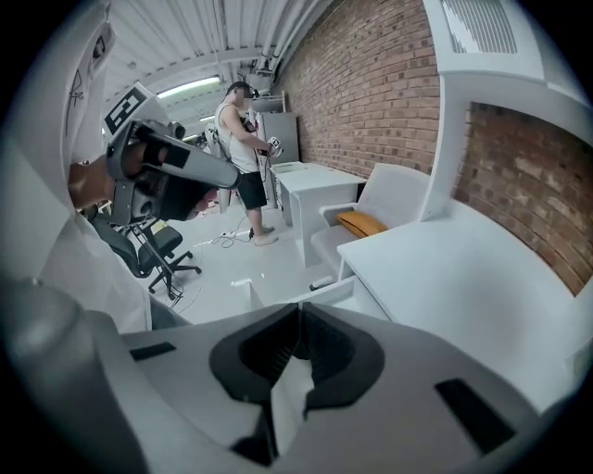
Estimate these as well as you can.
Operator: Does the camera see the spot at pixel (425, 192) at a greater distance than the spot at pixel (280, 275)? Yes or no?
Robot: No
Operator: So how far away from us is the person at (243, 153) in this picture?
Robot: Roughly 1043 millimeters
Operator: How far from the camera would you say the spot at pixel (269, 283) is?
Robot: Roughly 1183 millimeters
Operator: In this picture, how far from the camera is the spot at pixel (350, 171)?
Robot: Roughly 1172 millimeters
Operator: Can you estimate how far the person at (243, 153) is from the spot at pixel (322, 244)?
Robot: Roughly 1002 millimeters
Operator: If I drew a straight line from the spot at pixel (271, 177) to the spot at pixel (425, 192), how long would it be?
Robot: Roughly 2119 millimeters
